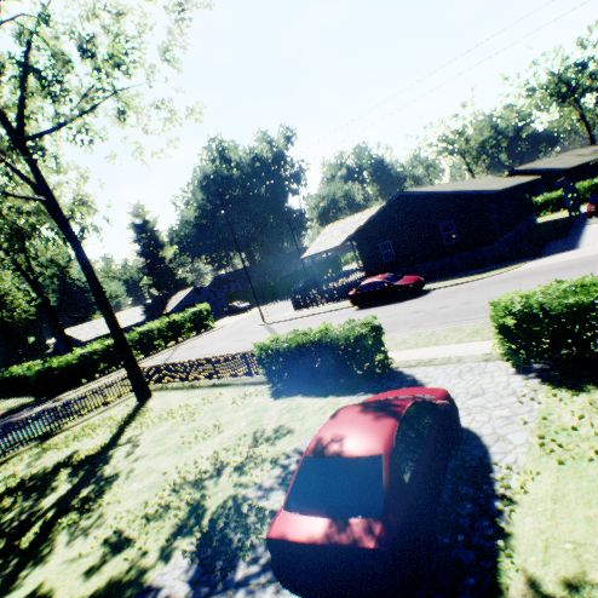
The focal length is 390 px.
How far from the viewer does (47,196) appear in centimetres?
1813

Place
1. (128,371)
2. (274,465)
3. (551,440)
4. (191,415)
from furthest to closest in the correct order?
(128,371) → (191,415) → (274,465) → (551,440)

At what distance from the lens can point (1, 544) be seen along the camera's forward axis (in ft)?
30.7

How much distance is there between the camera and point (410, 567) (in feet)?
13.7

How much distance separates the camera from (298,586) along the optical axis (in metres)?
4.53

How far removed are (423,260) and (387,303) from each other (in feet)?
24.4

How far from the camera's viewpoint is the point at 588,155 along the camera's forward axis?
52636mm

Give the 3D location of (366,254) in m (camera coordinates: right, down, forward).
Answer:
(5.63, -3.65, 32.76)

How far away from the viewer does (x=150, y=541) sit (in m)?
7.43

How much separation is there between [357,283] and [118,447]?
21.4 meters

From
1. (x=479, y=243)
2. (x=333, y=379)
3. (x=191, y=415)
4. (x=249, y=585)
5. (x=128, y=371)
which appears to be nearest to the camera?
(x=249, y=585)

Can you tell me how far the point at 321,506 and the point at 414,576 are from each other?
128 centimetres

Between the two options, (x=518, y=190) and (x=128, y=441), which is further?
(x=518, y=190)

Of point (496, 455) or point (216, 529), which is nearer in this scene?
point (496, 455)

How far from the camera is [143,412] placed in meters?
17.6

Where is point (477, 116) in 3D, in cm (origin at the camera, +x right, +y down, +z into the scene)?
(3190, -3240, 7104)

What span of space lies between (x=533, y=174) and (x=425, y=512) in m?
58.0

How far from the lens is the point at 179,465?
34.7ft

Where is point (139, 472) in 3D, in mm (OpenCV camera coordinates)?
(-4620, 5050, 10987)

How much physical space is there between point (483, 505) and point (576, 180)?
58300 millimetres

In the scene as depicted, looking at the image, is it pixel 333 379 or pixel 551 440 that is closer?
pixel 551 440

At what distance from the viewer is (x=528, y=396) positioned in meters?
8.14

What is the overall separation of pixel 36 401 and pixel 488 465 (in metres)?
39.5
